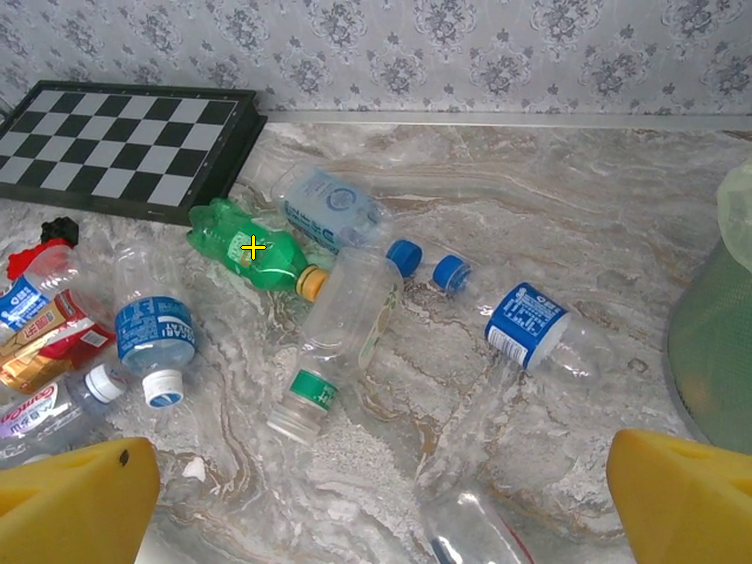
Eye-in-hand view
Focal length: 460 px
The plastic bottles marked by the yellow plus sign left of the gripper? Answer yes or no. yes
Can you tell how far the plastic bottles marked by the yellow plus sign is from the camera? I'd say 416mm.
